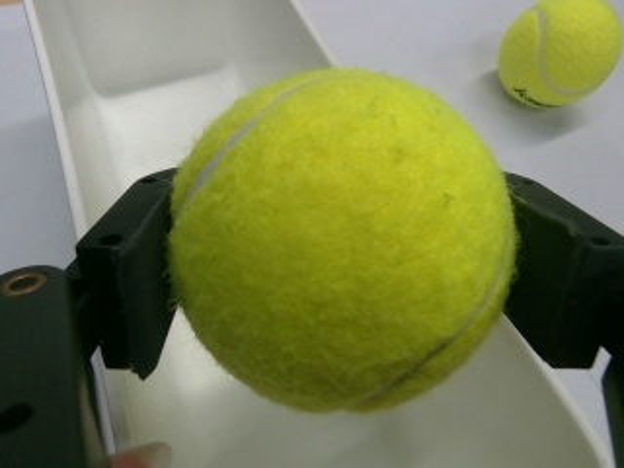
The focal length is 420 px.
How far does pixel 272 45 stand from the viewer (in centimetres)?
19.9

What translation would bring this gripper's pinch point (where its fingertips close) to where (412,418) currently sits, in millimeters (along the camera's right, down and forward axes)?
(38, 79, 64)

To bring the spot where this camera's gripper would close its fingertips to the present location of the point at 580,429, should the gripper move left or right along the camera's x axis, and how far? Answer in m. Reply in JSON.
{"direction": "right", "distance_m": 0.059}

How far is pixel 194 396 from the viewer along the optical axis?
178mm

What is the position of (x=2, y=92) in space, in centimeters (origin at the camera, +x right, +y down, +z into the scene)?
(-18.5, -8.5, 24.8)

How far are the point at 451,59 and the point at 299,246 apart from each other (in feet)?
0.95

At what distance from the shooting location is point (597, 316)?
0.08 meters

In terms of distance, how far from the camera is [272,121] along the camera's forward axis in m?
0.07

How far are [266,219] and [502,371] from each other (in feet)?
0.28

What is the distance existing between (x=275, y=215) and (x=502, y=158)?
0.23 metres

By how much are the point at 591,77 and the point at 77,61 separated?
0.959 feet

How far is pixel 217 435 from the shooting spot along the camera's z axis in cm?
17.3

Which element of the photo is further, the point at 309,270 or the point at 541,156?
the point at 541,156

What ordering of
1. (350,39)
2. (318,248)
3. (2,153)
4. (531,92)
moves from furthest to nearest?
(350,39) → (531,92) → (2,153) → (318,248)

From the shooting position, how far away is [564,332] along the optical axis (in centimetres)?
8.3

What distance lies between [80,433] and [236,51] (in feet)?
0.81

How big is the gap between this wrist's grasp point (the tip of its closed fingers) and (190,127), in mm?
167

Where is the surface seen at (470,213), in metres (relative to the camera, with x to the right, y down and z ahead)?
(0.028, -0.004, 0.075)

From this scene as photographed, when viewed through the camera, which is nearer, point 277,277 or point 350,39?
point 277,277

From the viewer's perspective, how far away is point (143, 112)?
0.25m

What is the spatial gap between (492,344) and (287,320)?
0.07 meters

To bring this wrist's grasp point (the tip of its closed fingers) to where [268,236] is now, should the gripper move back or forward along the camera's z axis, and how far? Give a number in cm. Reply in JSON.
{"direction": "back", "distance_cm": 3.5}

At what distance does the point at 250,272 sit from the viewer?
7.4cm

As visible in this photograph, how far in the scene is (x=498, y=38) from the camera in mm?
327

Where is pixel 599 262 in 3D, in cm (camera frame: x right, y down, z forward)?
(5.1, 0.5, 7.6)

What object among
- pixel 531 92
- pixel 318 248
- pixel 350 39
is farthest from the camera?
pixel 350 39
